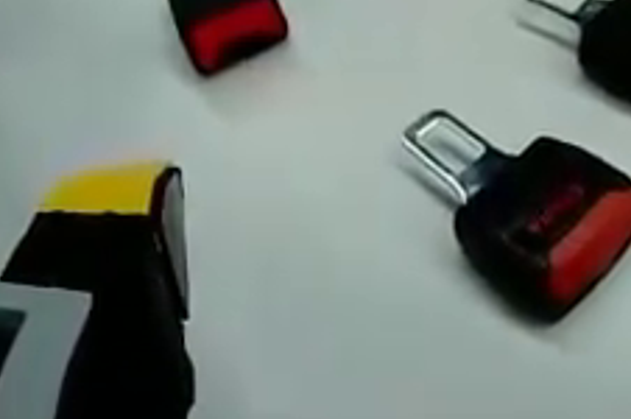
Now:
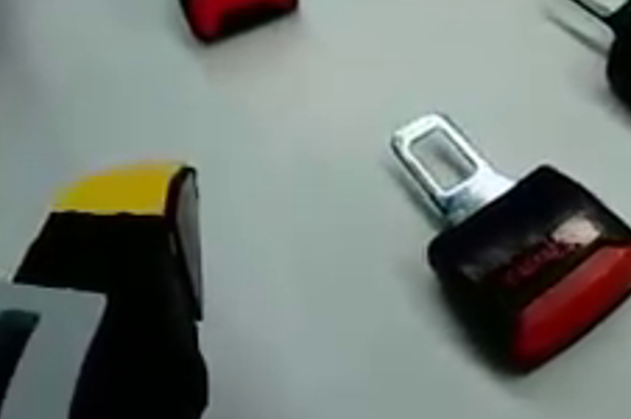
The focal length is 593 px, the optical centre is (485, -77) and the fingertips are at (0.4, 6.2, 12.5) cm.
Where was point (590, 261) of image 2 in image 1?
[600, 205]
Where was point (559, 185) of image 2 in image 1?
[559, 150]
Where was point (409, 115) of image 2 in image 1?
[412, 115]
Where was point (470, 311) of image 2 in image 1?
[494, 270]
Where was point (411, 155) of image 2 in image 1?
[420, 147]
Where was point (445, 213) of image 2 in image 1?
[458, 191]
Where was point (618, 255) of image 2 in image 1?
[622, 199]
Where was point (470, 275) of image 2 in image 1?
[495, 232]
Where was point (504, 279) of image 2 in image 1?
[530, 231]
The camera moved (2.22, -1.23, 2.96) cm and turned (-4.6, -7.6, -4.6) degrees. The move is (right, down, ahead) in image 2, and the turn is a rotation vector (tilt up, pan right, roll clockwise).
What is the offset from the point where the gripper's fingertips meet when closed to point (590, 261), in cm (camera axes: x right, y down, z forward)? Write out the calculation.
Same point in image 1: (600, 205)
Lens distortion: too large to triangulate
Depth by eye: about 13.6 cm
Right of the camera: about 2.8 cm
Down from the camera: about 8.9 cm
Offset = (right, down, depth) - fingertips = (2.8, 8.9, 13.6) - (0.4, 6.2, 12.5) = (2.4, 2.7, 1.1) cm
Between the fingers? no
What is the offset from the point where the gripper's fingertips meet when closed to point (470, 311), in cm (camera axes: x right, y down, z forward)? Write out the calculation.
Same point in image 1: (494, 270)
Lens distortion: too large to triangulate
Depth by eye: about 13.6 cm
Right of the camera: about -0.4 cm
Down from the camera: about 10.6 cm
Offset = (right, down, depth) - fingertips = (-0.4, 10.6, 13.6) - (0.4, 6.2, 12.5) = (-0.8, 4.4, 1.1) cm
Between the fingers? no
